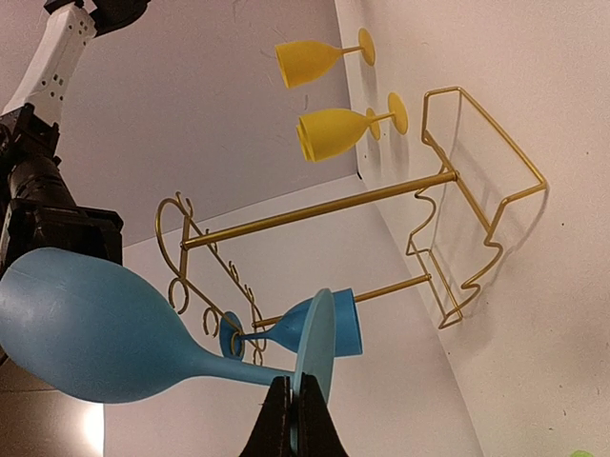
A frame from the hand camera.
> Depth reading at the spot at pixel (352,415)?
about 60.2 cm
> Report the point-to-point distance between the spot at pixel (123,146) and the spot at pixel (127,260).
about 43.8 cm
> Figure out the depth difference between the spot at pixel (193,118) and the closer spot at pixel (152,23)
about 20.5 cm
